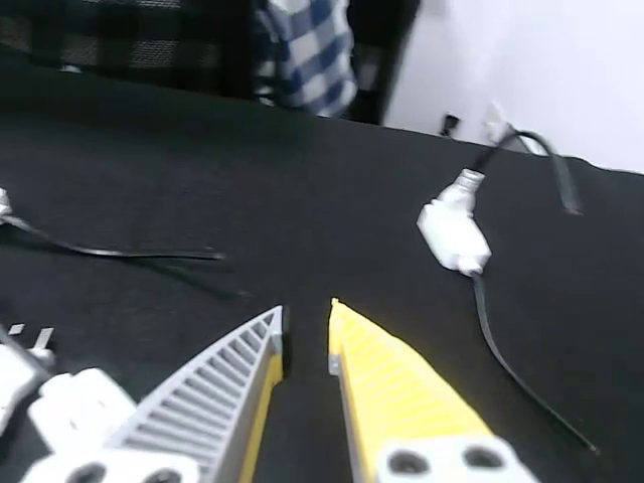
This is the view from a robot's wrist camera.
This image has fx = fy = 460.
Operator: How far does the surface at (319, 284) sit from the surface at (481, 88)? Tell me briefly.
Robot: Somewhere around 146.7 cm.
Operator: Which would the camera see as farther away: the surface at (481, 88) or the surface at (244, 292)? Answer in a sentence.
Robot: The surface at (481, 88) sits farther back.
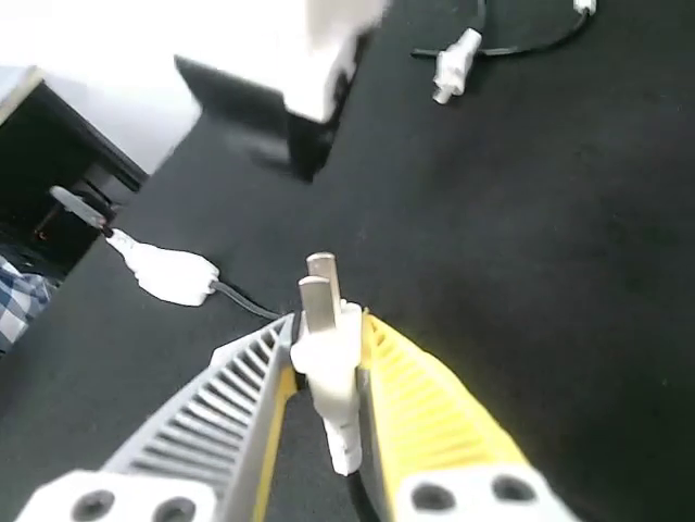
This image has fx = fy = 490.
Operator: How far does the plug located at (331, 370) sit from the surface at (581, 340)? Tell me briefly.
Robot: Somewhere around 11.3 cm.
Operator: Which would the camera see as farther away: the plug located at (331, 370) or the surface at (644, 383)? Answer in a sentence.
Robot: The surface at (644, 383) sits farther back.
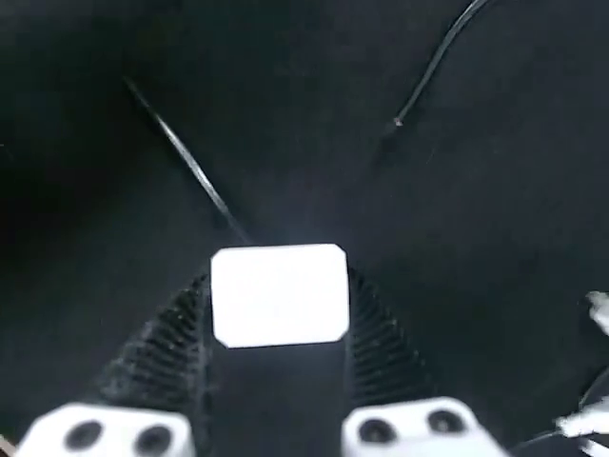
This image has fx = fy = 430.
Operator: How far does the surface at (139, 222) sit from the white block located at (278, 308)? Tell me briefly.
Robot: Somewhere around 11.9 cm.
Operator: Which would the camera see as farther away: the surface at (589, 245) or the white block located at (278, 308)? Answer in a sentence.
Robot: The surface at (589, 245) sits farther back.
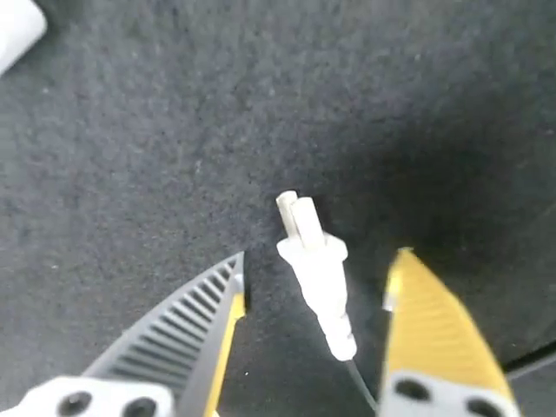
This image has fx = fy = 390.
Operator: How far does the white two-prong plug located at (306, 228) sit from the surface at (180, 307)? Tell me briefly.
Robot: Somewhere around 4.1 cm.
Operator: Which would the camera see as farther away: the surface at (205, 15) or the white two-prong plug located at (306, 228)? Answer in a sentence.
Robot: The white two-prong plug located at (306, 228) sits farther back.
